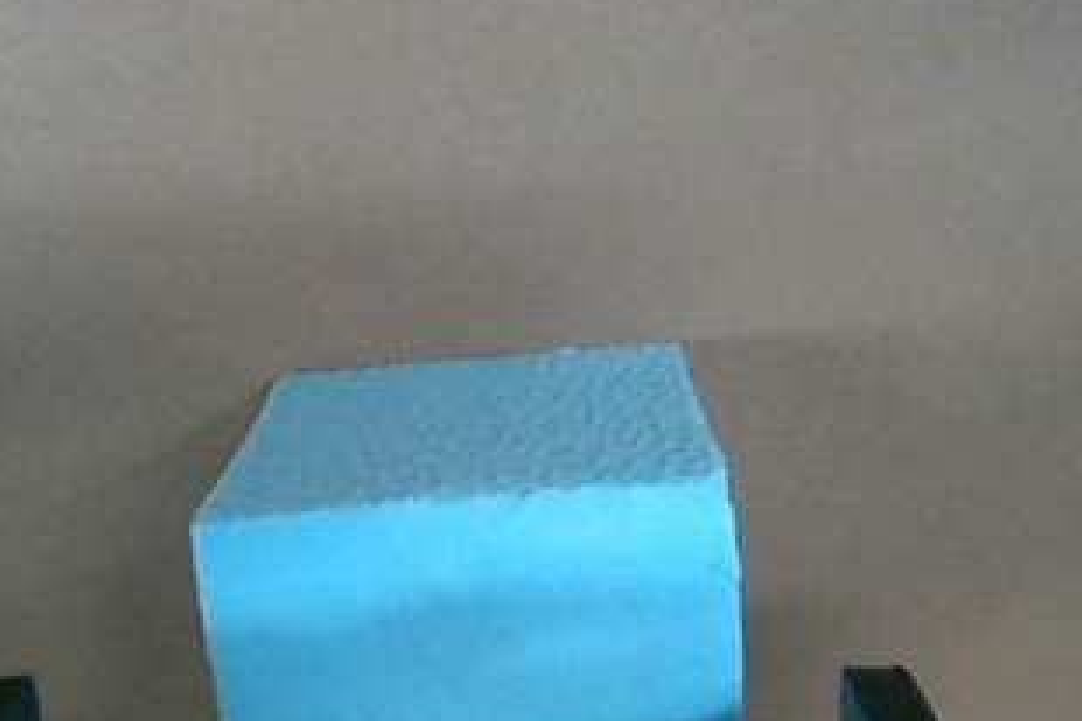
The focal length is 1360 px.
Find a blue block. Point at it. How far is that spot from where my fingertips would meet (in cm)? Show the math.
Where the fingertips would meet: pixel (444, 698), depth ≈ 16.4 cm
Blue block: pixel (481, 705), depth ≈ 13.7 cm
Ahead = object depth - fingertip depth = 13.7 - 16.4 = -2.7 cm
Right of the fingertips ≈ 0.5 cm
Down from the fingertips ≈ -0.9 cm
Straight-line distance = sqrt(ahead^2 + right^2 + down^2) = sqrt((-2.7)^2 + 0.5^2 + (-0.9)^2) = 2.9 cm
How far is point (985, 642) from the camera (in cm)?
20.7
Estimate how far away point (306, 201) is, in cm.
19.5
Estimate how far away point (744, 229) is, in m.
0.196
